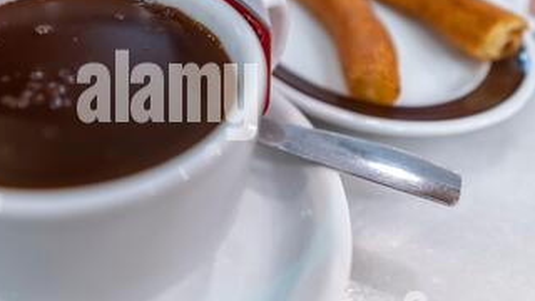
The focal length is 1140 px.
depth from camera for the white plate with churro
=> 39.0 centimeters
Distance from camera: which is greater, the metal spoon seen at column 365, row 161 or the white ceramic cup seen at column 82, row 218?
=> The metal spoon
